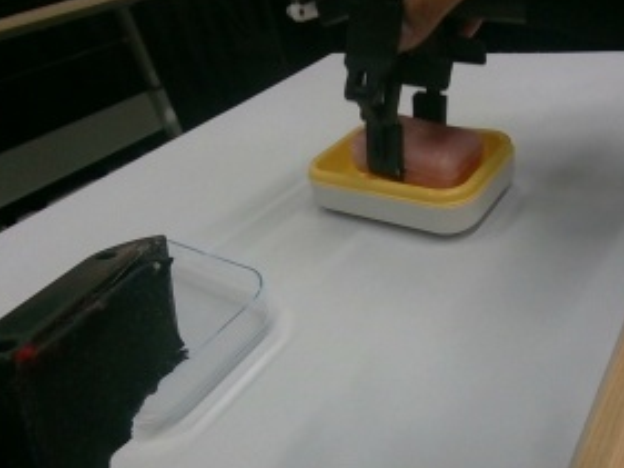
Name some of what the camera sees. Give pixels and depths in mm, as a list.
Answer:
- tray [220,307]: 299 mm

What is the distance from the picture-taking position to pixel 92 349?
69 mm

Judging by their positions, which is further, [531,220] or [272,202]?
[272,202]

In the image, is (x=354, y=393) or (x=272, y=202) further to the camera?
(x=272, y=202)

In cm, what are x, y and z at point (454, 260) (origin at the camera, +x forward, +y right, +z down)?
(28.0, 8.5, 1.6)

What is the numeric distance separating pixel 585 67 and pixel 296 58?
59.51 inches

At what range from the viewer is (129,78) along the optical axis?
6.245ft

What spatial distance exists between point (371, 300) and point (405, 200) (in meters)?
0.067

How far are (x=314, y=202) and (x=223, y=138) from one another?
0.699ft

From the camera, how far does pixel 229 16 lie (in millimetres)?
1981

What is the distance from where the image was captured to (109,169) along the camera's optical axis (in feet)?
6.487

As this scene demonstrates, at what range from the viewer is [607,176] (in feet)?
1.016

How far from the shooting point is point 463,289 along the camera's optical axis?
25.8 cm

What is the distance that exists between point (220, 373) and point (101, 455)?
18.4 centimetres

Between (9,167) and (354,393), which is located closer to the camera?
(354,393)

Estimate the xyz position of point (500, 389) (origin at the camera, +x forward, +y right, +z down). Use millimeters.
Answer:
(201, 82, 68)

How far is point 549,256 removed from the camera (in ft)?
0.856

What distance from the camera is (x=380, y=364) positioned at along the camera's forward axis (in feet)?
0.754
